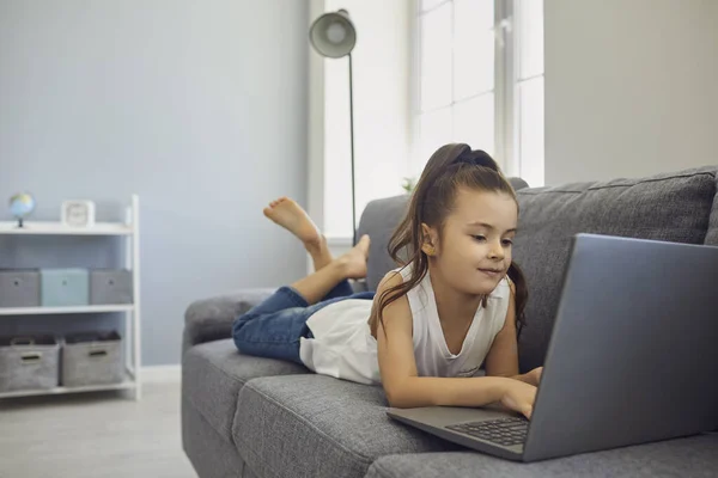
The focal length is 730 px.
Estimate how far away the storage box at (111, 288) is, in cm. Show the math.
Edges: (89, 286), (132, 286)
True size ≈ 20.2 cm
Apparent size = 132 - 89 = 43 px
Distance from the camera = focal length · true size / apparent size = 730 · 20.2 / 43 = 342.9 cm
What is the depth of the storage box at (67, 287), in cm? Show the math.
Edges: (40, 287), (89, 287)
True size ≈ 22.1 cm
Apparent size = 89 - 40 = 49 px
Distance from the camera = focal length · true size / apparent size = 730 · 22.1 / 49 = 329.2 cm
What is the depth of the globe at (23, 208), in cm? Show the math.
Edges: (21, 192), (21, 227)
True size ≈ 16.1 cm
Apparent size = 227 - 192 = 35 px
Distance from the camera = focal length · true size / apparent size = 730 · 16.1 / 35 = 335.8 cm
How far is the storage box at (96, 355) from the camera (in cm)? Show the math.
Edges: (61, 359), (124, 359)
True size ≈ 28.9 cm
Apparent size = 124 - 61 = 63 px
Distance from the camera = focal length · true size / apparent size = 730 · 28.9 / 63 = 334.9 cm
